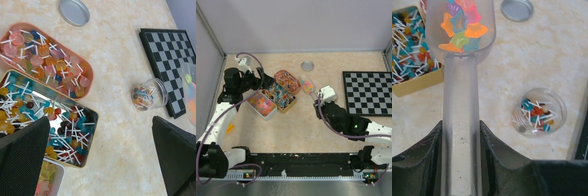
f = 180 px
- the point at (466, 93) or the point at (575, 24) in front: The point at (466, 93).
- further back: the point at (511, 42) or the point at (433, 122): The point at (511, 42).
- distance the point at (459, 61) to the point at (575, 24): 0.475 metres.
- the point at (554, 78) ↔ the point at (511, 42) distance: 0.133 metres.
- depth difference (the point at (554, 78) farther than the point at (459, 61)): 0.296 metres.
- distance camera to the point at (519, 119): 0.360 metres.
- true distance the point at (433, 122) to the point at (466, 93): 0.253 metres.
